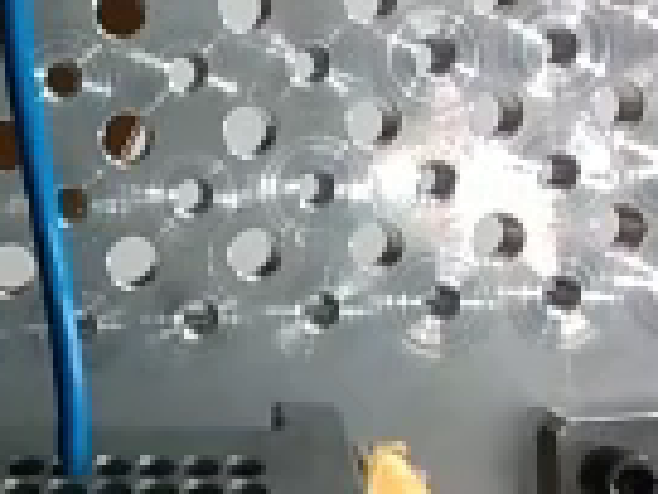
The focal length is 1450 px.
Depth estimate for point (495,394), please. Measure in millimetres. I'd say 250 mm.
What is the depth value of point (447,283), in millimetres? Looks like 246 mm.
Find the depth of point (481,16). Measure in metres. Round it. It's about 0.24 m away.
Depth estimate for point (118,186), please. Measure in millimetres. Roughly 232 mm from the viewpoint.
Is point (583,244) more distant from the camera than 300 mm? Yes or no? no
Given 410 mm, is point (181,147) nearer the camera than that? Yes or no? yes
